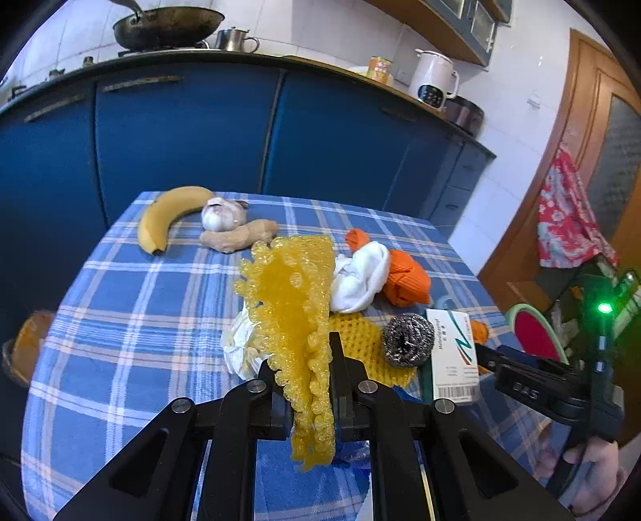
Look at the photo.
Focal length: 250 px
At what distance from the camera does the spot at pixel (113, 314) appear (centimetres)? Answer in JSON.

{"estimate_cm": 16.1}

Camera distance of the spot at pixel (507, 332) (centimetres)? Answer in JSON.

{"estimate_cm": 26.6}

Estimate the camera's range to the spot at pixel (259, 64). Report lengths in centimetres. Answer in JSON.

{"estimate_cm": 34.7}

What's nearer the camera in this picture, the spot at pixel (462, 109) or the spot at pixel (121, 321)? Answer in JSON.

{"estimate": "spot at pixel (121, 321)"}

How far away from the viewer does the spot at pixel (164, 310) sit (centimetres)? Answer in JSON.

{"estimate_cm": 18.3}

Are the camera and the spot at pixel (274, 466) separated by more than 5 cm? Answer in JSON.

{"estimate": true}

